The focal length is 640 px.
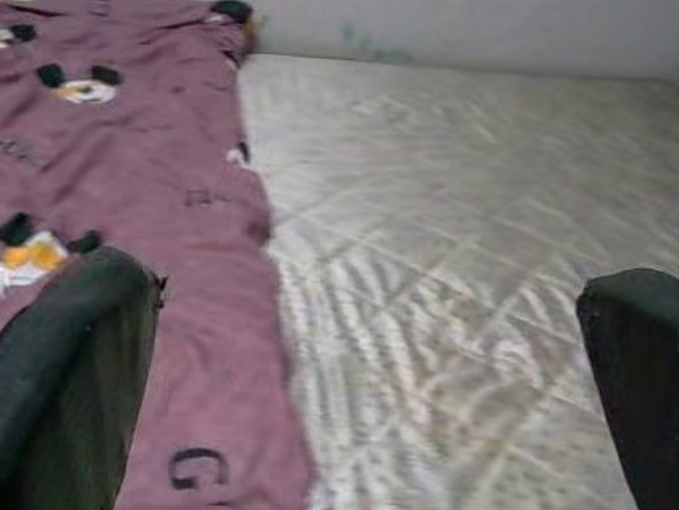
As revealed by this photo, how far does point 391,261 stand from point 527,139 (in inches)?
20.08

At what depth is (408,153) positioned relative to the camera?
3.403ft

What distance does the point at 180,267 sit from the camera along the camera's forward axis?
67.7cm

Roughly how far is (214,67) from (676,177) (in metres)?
0.82

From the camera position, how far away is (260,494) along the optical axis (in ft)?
1.52

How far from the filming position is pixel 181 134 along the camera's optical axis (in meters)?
0.93

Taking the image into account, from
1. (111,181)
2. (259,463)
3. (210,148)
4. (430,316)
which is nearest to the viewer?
(259,463)

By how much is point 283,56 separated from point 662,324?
1.34 m

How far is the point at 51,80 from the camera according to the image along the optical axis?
1.00 meters

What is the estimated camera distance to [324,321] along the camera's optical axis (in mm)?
675

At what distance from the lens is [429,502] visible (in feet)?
1.68

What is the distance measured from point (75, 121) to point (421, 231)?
1.691 feet

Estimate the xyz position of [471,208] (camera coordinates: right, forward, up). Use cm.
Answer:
(18.5, 91.6, 6.4)

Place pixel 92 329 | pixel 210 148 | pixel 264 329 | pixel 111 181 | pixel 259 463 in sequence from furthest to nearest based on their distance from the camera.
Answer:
pixel 210 148
pixel 111 181
pixel 264 329
pixel 259 463
pixel 92 329

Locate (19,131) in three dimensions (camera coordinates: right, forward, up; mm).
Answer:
(-439, 876, 169)

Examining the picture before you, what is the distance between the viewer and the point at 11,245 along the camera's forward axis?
678mm

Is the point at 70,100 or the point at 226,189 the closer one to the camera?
the point at 226,189

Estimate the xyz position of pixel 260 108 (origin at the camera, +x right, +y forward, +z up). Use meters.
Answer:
(-0.136, 1.108, 0.249)

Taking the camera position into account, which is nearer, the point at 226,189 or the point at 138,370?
the point at 138,370

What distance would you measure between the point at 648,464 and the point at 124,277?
7.4cm

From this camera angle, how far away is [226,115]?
1020 millimetres

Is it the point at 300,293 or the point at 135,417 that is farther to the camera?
the point at 300,293

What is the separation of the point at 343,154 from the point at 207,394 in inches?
21.66
